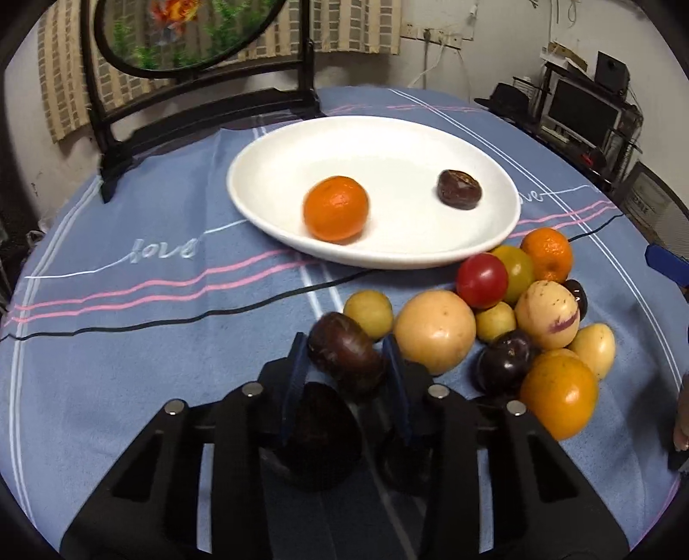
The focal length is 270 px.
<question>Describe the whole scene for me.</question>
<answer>A black two-fingered gripper is over a table covered with a blue cloth that has pink, white and black lines on it. Several round fruits or vegetables in orange, red, yellow and dark colours are gathered near a white dish. Behind the table are a patterned curtain, a dark-framed piece of furniture and a desk with a screen.</answer>
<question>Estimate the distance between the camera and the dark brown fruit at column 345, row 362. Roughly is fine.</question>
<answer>10 centimetres</answer>
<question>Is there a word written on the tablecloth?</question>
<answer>Yes, the word "love" is written on it.</answer>
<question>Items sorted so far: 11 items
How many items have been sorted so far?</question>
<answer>11 items</answer>
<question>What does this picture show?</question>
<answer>It shows a robot-style gripper at a table with a pile of small produce and a white oval dish on a blue tablecloth.</answer>
